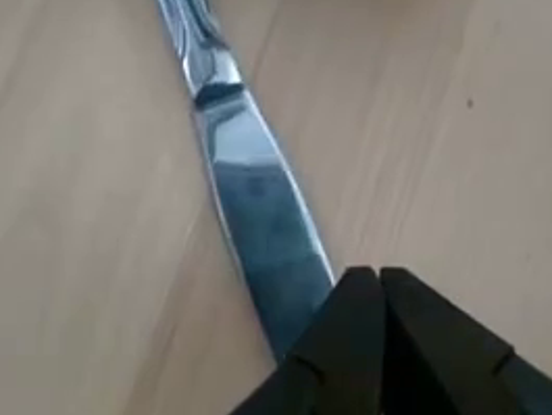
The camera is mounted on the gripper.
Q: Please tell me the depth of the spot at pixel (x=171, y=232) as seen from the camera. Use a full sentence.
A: The z-distance from the camera to the spot at pixel (x=171, y=232) is 0.150 m.
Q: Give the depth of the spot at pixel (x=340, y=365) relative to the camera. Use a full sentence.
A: The spot at pixel (x=340, y=365) has a depth from the camera of 0.073 m.
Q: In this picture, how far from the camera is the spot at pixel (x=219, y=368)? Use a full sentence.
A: The spot at pixel (x=219, y=368) lies at roughly 0.149 m from the camera.
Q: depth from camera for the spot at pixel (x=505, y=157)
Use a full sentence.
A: The depth of the spot at pixel (x=505, y=157) is 0.168 m.
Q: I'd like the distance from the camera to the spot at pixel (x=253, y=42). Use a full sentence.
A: In this image, the depth of the spot at pixel (x=253, y=42) is roughly 0.158 m.
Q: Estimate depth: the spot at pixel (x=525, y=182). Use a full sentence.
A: The distance between the lens and the spot at pixel (x=525, y=182) is 0.168 m.
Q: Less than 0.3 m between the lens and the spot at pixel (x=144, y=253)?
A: yes
